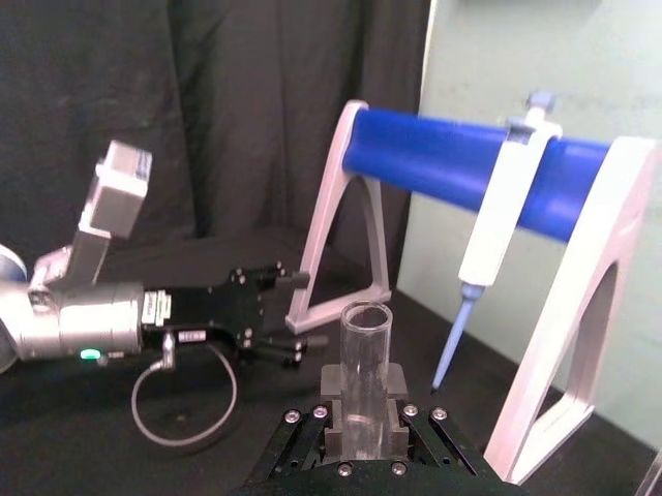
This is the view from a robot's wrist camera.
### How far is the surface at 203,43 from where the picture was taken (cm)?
66.5 centimeters

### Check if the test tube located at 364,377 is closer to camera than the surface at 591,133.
yep

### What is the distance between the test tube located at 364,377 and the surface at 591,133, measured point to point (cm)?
67.1 centimeters

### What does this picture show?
Black gripper jaws hold a clear tube in the foreground, with a silver robot arm on the left and a pipette hanging from a blue and pale stand on the right.

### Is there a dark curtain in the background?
Yes, there is.

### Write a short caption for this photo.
A gripper holds a clear tube near a pipette on a stand, with another robot arm to the left.

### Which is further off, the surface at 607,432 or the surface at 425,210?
the surface at 425,210

